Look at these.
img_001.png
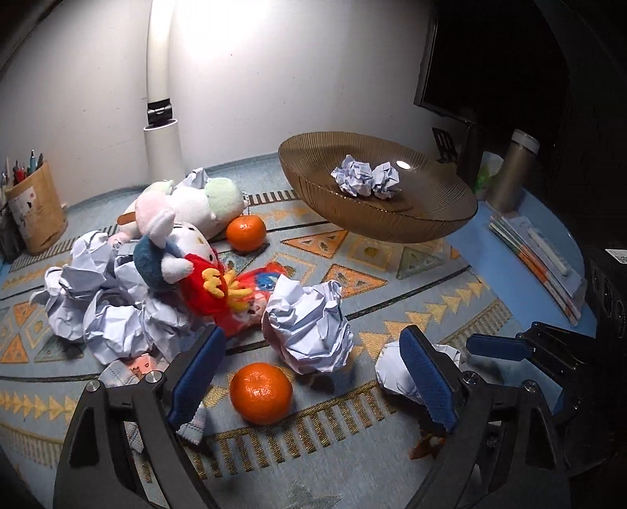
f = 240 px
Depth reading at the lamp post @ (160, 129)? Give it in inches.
I'd say 8.2 inches.
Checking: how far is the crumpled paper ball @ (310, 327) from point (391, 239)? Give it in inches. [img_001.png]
That's roughly 5.5 inches.
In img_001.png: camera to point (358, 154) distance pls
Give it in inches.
Approximately 15.3 inches.
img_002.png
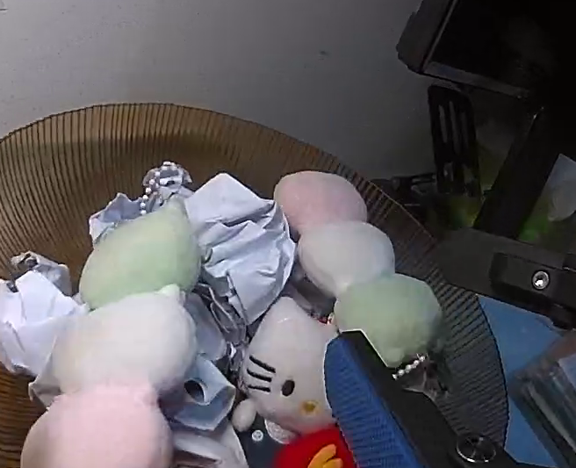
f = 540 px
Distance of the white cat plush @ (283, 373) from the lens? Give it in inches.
The camera is 8.5 inches from the white cat plush @ (283, 373).
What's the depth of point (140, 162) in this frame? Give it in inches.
Maybe 11.8 inches.
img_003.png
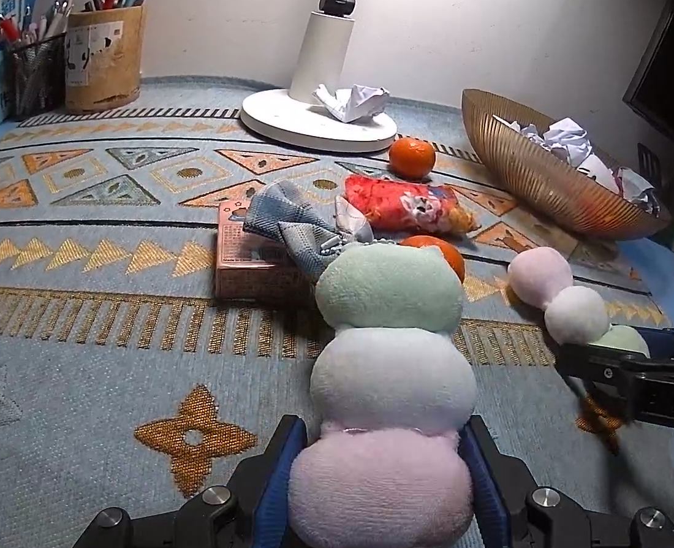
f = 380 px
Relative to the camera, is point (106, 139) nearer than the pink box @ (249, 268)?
Nope.
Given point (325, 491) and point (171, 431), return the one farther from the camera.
Farther: point (171, 431)
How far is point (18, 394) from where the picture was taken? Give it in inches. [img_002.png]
7.5 inches.
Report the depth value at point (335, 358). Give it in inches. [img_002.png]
That's 4.6 inches.
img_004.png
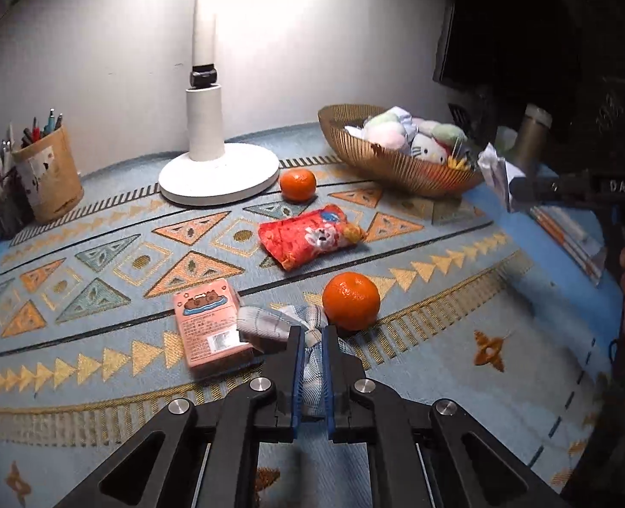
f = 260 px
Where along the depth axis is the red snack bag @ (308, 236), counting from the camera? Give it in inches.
Roughly 8.4 inches.
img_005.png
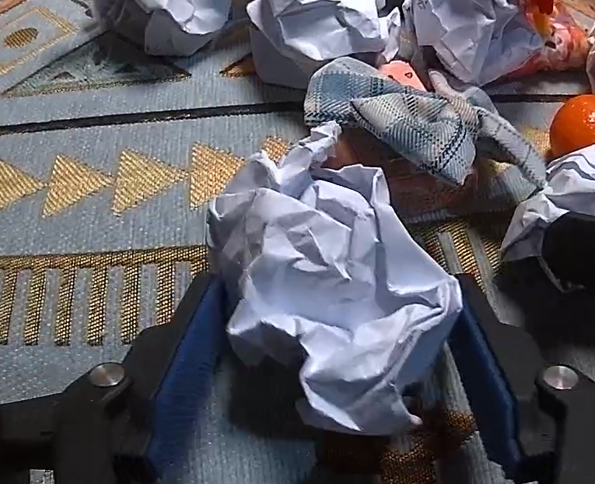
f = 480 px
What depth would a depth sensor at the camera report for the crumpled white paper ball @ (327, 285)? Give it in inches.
Somewhere near 4.1 inches.
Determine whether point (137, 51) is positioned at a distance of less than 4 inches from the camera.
Nope.
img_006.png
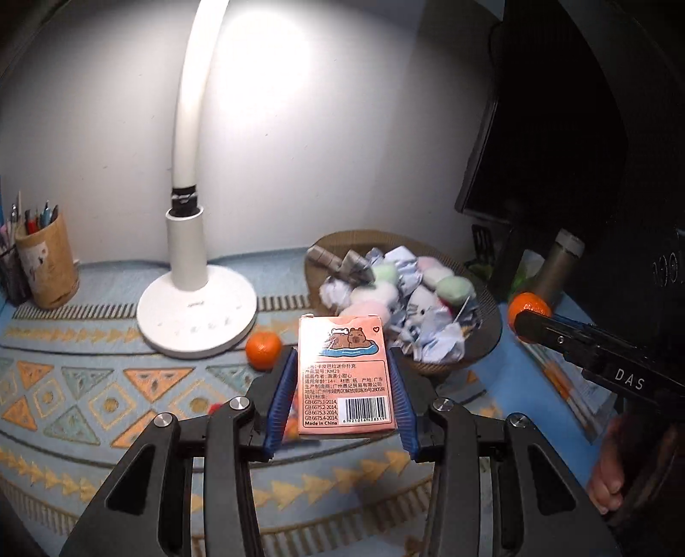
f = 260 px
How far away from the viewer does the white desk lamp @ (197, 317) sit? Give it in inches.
It's 10.7 inches away.
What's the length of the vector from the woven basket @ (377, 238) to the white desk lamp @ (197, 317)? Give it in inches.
Approximately 11.7 inches.
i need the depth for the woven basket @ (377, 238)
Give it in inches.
About 16.7 inches.
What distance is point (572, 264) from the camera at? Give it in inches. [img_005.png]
Approximately 4.5 inches.
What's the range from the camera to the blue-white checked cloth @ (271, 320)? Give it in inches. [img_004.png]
Roughly 5.6 inches from the viewpoint.
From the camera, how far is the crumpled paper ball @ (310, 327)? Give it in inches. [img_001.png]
About 5.5 inches from the camera.
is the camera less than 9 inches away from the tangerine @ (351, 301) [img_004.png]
Yep.
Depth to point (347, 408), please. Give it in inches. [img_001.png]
Point (347, 408) sits about 5.6 inches away.
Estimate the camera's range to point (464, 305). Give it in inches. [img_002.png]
The depth is 11.5 inches.
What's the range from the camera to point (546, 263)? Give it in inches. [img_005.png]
It's 4.8 inches away.
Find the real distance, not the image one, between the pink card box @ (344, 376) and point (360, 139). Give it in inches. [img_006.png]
It comes to 13.5 inches.
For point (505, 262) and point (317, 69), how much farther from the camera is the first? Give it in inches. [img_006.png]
I'd say 6.6 inches.
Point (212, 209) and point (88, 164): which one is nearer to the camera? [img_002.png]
That's point (212, 209).
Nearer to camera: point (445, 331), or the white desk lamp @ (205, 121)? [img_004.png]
Closer: point (445, 331)
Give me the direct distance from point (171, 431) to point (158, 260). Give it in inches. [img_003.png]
Looks like 3.8 inches.
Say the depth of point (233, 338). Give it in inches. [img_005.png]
4.1 inches or so.
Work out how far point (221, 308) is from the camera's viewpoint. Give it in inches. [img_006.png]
It's roughly 11.5 inches from the lens.
